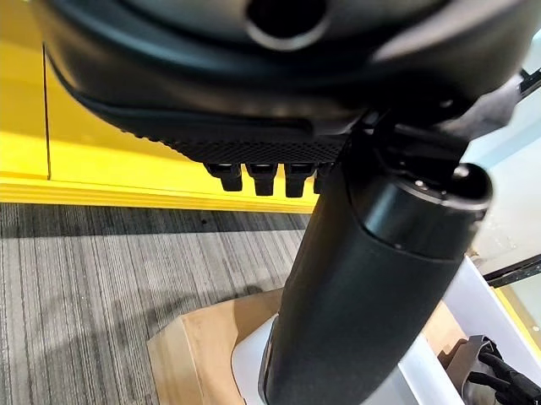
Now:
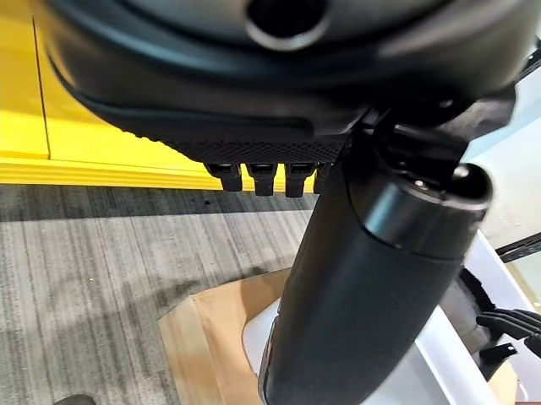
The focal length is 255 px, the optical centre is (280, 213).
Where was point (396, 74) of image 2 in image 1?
on the gripper
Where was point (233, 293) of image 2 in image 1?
[225, 313]
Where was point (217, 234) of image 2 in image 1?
[212, 253]
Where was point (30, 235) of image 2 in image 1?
[25, 253]
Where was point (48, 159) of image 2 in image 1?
[48, 179]
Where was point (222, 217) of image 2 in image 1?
[218, 236]
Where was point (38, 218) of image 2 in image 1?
[34, 236]
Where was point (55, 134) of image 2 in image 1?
[56, 156]
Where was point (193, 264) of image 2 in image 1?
[187, 283]
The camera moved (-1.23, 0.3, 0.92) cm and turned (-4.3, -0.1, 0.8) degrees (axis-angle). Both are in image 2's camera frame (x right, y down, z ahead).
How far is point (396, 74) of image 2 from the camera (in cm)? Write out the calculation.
Same point in image 1: it moves with the camera, so can't triangulate
Depth by eye ≈ 5.1 cm
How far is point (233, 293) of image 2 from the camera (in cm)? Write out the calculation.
Same point in image 1: (225, 313)
Lens distortion: small
Corrected for the turn = (225, 313) rotated by (4.3, 0.1, -0.8) degrees = (228, 292)
Shift in x = 228 − 233 = -5 px, too small to triangulate
Depth by eye ≈ 44.3 cm
